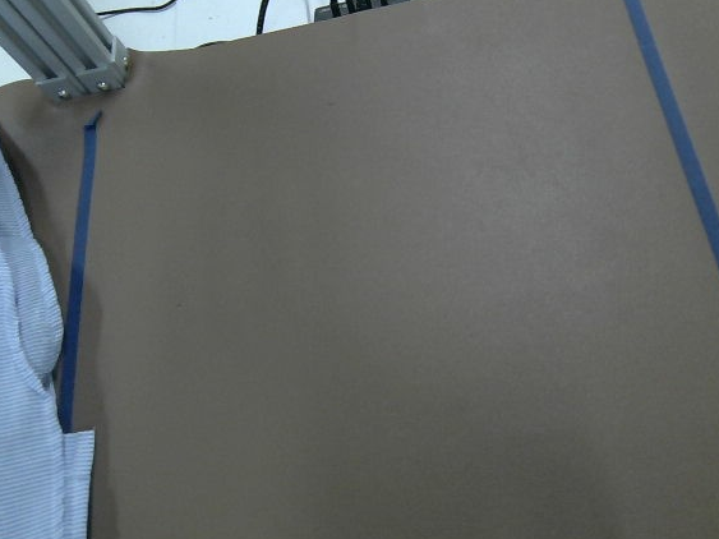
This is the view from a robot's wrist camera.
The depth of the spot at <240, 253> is 39 centimeters.
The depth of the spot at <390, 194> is 38 centimeters.
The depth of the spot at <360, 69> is 43 centimeters.
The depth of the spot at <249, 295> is 37 centimeters.
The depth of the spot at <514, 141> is 38 centimeters.
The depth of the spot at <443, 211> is 37 centimeters.
